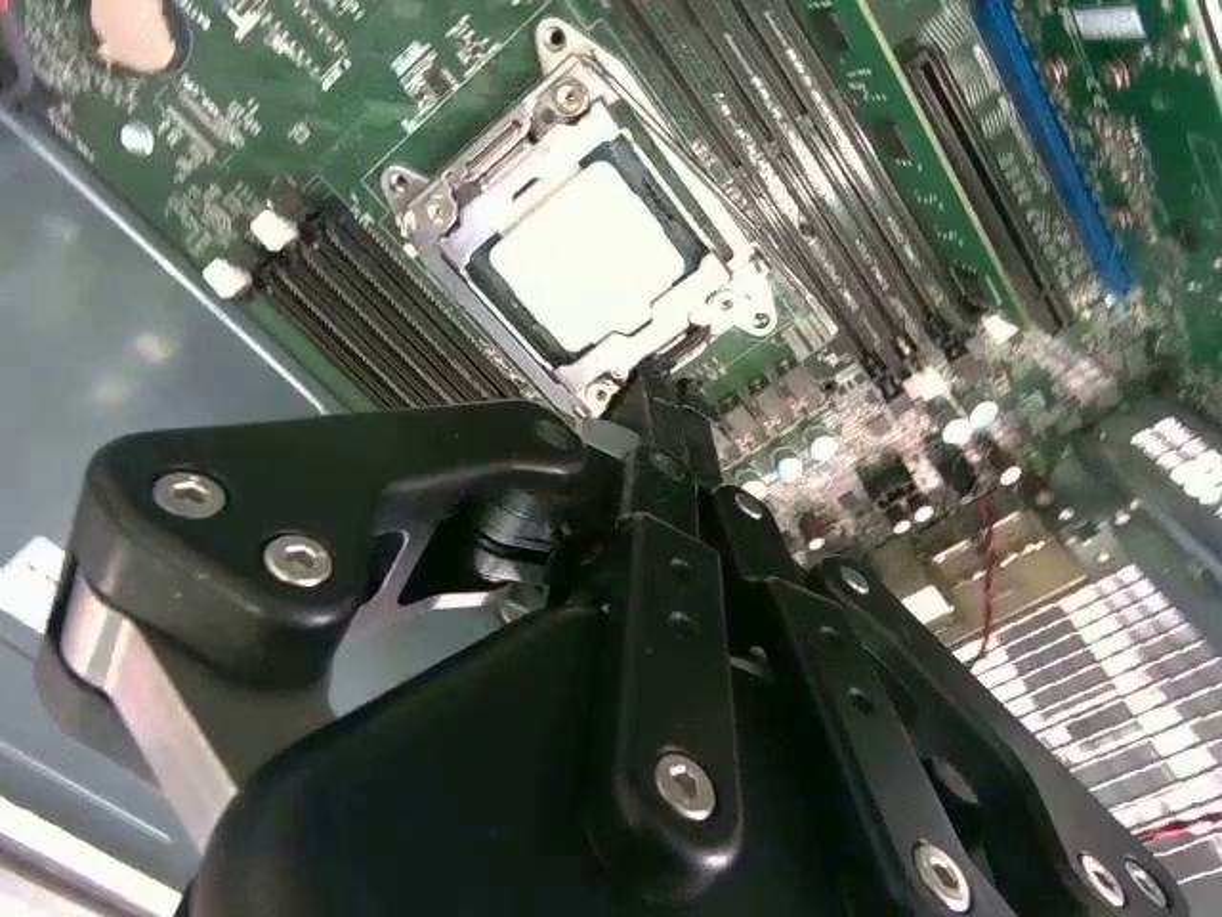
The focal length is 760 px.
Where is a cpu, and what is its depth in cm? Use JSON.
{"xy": [589, 255], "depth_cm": 20.6}
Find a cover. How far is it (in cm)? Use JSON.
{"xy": [720, 287], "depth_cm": 21.5}
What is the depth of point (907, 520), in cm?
24.6
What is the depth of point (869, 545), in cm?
26.4
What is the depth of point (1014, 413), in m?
0.238
